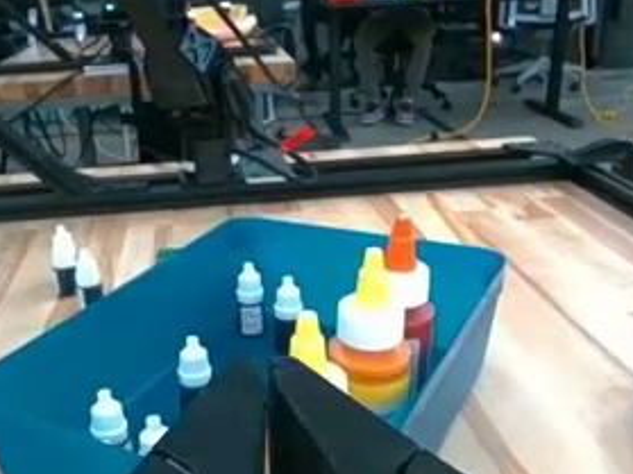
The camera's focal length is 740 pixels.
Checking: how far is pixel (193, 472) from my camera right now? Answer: 7 cm.
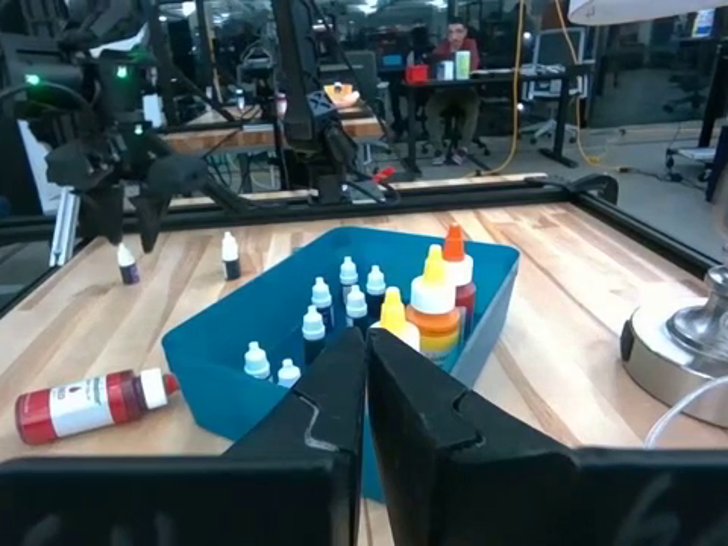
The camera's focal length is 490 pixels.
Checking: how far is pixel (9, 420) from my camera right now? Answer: 35 cm.
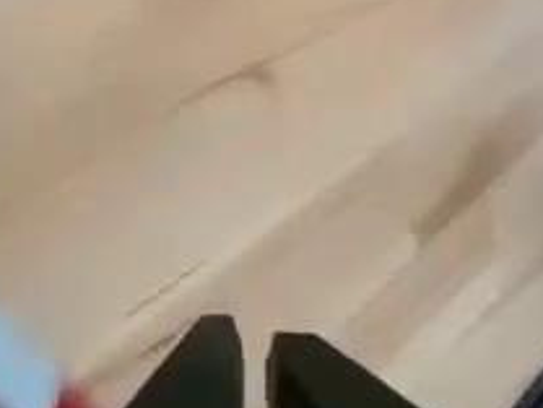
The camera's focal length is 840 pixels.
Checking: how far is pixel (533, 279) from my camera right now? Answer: 36 cm.
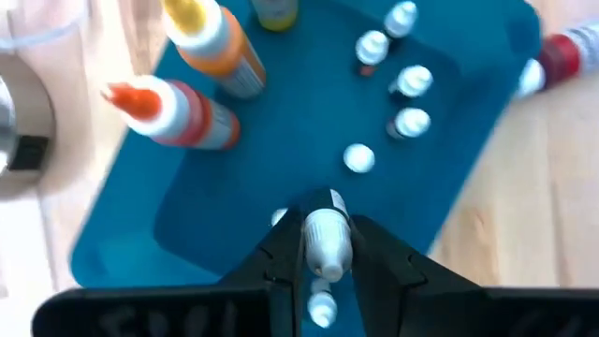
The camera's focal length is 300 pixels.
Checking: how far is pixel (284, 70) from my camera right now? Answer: 23 cm.
